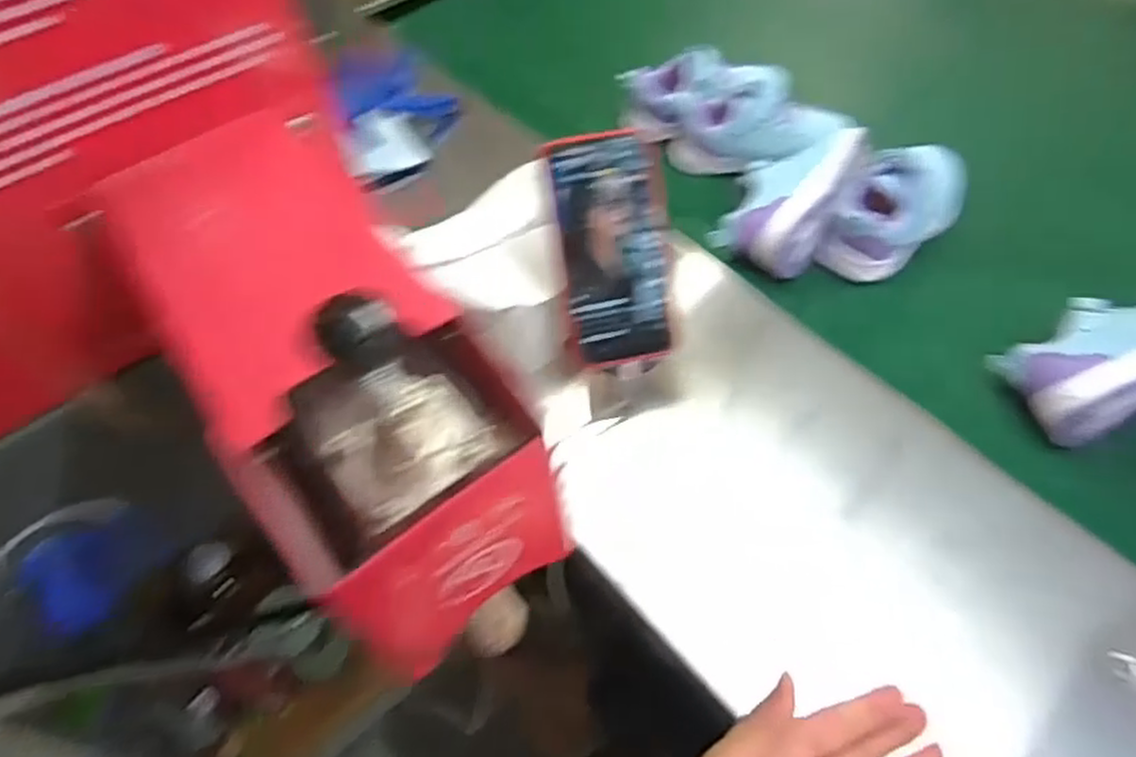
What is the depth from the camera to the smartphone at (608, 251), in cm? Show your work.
Edge pixels: (598, 133), (630, 364)
True size parallel to the image plane ≈ 16.5 cm
Size in pixels = √((630 - 598)² + (364 - 133)²) = 233 px
Focal length ≈ 740 px
Depth = focal length × true size / size in pixels = 740 × 16.5 / 233 = 52.4 cm
